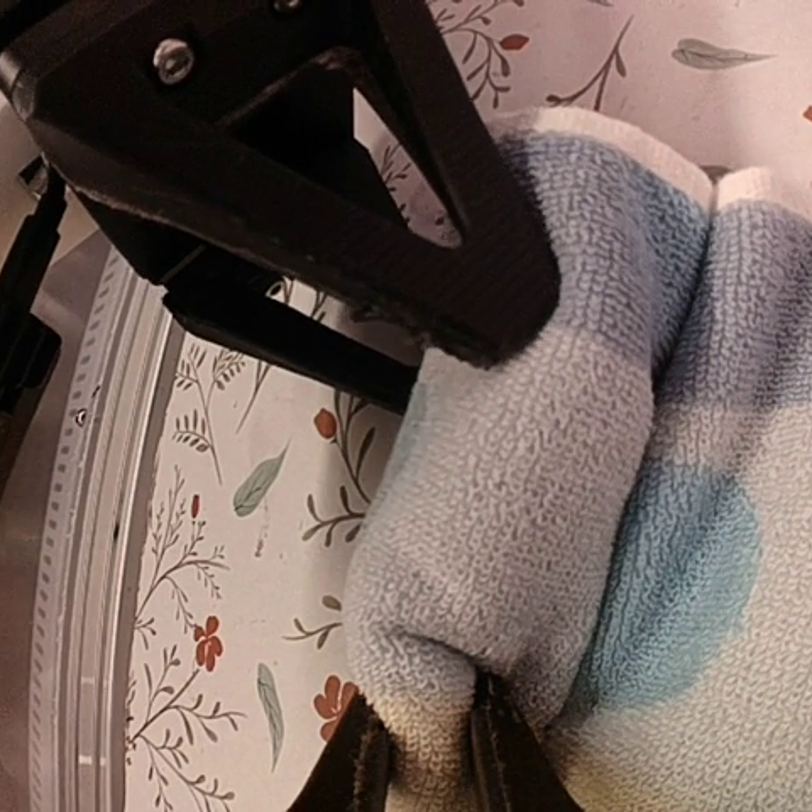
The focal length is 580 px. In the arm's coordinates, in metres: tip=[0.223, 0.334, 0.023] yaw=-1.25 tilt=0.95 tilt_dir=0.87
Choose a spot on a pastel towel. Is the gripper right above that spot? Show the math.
Pastel towel: pixel (679, 520)
Spot straight below the gripper: (431, 697)
Gap right in the picture ≈ 0.042 m
Gap up in the picture ≈ 0.029 m
Picture right, in the arm's axes = (cos(yaw), sin(yaw)) = (cos(-1.25), sin(-1.25)) = (0.315, -0.949)
Picture up, in the arm's axes = (-sin(yaw), cos(yaw)) = (0.949, 0.315)
Move = gap right · picture right + gap up · picture up = 0.042 · (0.315, -0.949) + 0.029 · (0.949, 0.315) = (0.041, -0.031) m
Target = tip + move = (0.223, 0.334) + (0.041, -0.031) = (0.264, 0.303) m
Length of the move = √(0.041² + (-0.031)²) = 0.051 m
Lined up (within 0.02 m)? 0.051 ≥ 0.02, so no
